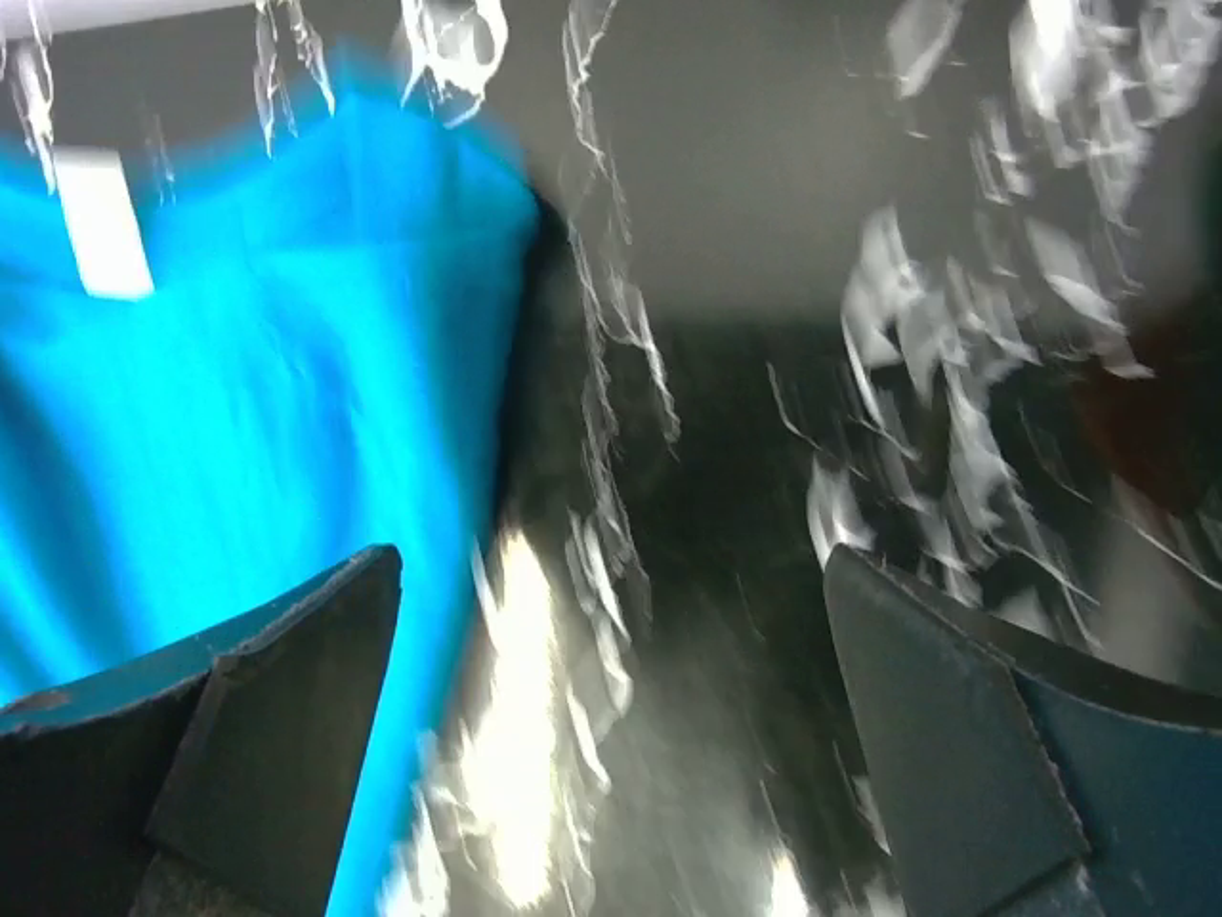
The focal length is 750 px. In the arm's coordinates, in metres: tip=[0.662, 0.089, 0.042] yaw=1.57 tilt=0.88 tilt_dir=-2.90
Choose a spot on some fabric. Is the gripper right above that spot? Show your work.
Fabric: pixel (218, 434)
Spot straight below the gripper: (642, 547)
Offset right in the image ≈ -0.118 m
Offset up in the image ≈ 0.028 m
Image right, in the arm's axes = (cos(yaw), sin(yaw)) = (cos(1.57), sin(1.57)) = (0.001, 1.000)
Image up, in the arm's axes = (-sin(yaw), cos(yaw)) = (-1.000, 0.001)
Move = offset right × image right + offset up × image up = -0.118 × (0.001, 1.000) + 0.028 × (-1.000, 0.001) = (-0.028, -0.118) m
New position = tip + move = (0.662, 0.089) + (-0.028, -0.118) = (0.634, -0.029) m
Length of the move = √((-0.028)² + (-0.118)²) = 0.121 m
Lined up (within 0.02 m)? 0.121 ≥ 0.02, so no
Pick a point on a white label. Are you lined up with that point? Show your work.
White label: pixel (104, 230)
Spot straight below the gripper: (642, 547)
Offset right in the image ≈ -0.154 m
Offset up in the image ≈ 0.086 m
Image right, in the arm's axes = (cos(yaw), sin(yaw)) = (cos(1.57), sin(1.57)) = (0.001, 1.000)
Image up, in the arm's axes = (-sin(yaw), cos(yaw)) = (-1.000, 0.001)
Move = offset right × image right + offset up × image up = -0.154 × (0.001, 1.000) + 0.086 × (-1.000, 0.001) = (-0.086, -0.154) m
New position = tip + move = (0.662, 0.089) + (-0.086, -0.154) = (0.576, -0.065) m
Length of the move = √((-0.086)² + (-0.154)²) = 0.176 m
Lined up (within 0.02 m)? 0.176 ≥ 0.02, so no
